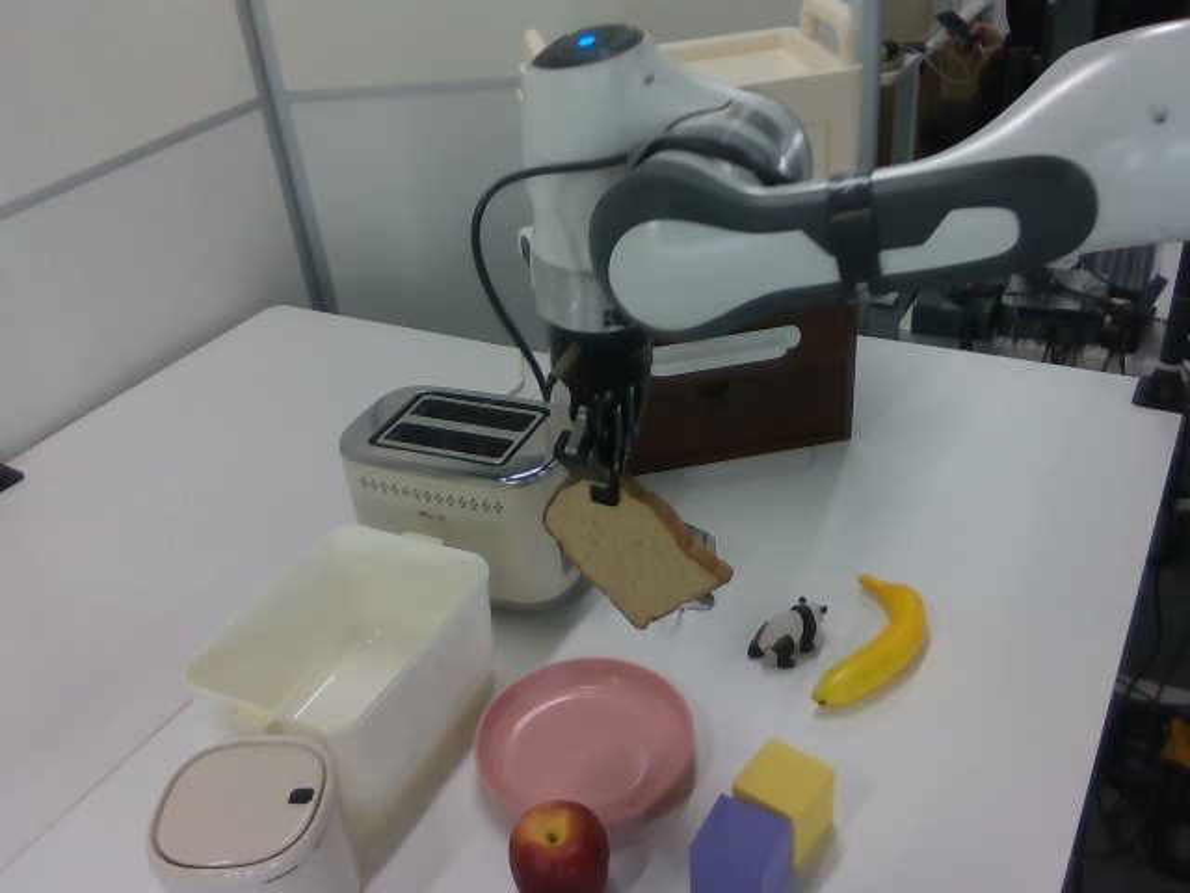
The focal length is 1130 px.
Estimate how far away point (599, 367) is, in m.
0.783
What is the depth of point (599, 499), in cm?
88.7
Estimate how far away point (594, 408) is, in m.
0.804
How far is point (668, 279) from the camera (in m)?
0.604
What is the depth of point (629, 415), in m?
0.855
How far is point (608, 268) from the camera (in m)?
0.621
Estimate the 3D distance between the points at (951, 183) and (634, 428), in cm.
38.2
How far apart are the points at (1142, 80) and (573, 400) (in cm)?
40.8
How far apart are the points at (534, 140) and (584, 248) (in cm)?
7.4
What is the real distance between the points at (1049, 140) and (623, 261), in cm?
21.9
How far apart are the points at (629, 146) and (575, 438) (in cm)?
21.7
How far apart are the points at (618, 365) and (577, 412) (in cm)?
5.1
